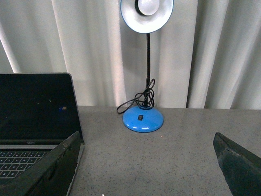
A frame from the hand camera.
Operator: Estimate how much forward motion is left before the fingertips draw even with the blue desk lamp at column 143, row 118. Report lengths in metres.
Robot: About 0.349 metres
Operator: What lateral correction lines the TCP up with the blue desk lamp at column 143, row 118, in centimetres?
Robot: Right: 3.2 centimetres
